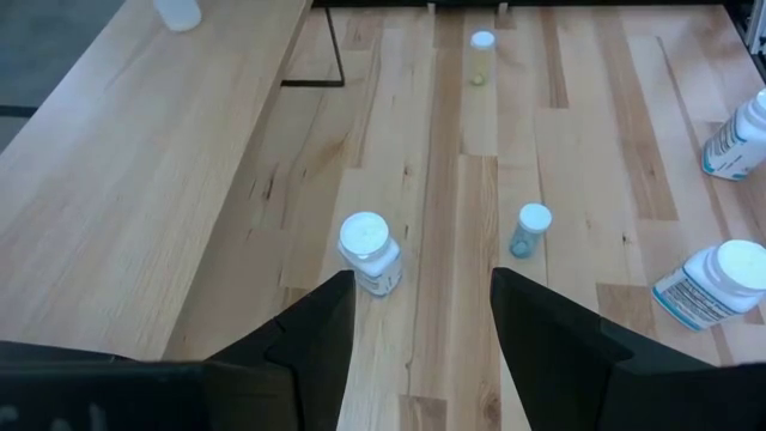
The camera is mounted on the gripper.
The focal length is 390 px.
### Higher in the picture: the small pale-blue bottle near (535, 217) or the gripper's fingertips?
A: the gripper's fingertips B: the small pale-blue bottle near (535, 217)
B: the small pale-blue bottle near (535, 217)

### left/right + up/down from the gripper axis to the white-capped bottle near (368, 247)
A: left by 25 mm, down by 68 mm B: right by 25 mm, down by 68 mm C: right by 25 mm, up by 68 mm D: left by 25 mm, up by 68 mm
A: left by 25 mm, down by 68 mm

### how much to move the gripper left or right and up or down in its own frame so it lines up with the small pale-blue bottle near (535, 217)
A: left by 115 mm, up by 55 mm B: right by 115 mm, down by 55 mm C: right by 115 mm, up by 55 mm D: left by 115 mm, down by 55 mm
B: right by 115 mm, down by 55 mm

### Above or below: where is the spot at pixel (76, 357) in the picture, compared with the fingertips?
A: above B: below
B: below

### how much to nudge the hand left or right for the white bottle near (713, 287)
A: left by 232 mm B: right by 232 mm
B: right by 232 mm

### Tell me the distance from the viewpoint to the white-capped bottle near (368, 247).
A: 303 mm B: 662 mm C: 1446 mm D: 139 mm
A: 303 mm

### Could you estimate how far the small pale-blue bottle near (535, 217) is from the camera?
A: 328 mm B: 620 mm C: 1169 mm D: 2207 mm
A: 328 mm

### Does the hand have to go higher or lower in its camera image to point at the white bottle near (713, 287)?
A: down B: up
A: down

